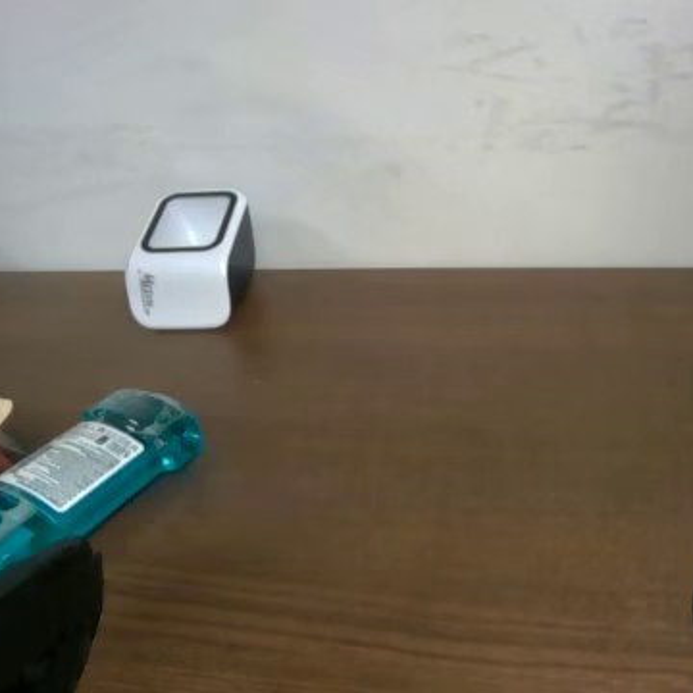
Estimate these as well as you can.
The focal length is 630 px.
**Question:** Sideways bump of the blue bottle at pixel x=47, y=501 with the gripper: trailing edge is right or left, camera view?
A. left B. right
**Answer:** B.

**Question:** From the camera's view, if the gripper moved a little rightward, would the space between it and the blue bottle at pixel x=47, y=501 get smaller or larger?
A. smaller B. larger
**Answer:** B.

